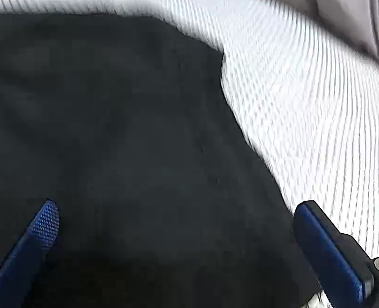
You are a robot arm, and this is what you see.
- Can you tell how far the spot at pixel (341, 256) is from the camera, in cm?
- 8 cm
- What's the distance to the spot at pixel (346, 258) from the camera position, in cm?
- 8 cm
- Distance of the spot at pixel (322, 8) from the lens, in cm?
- 39 cm
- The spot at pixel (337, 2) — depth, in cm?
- 37 cm
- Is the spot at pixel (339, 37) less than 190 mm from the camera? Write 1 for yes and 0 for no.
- 0
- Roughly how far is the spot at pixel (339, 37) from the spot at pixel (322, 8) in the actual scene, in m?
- 0.06 m
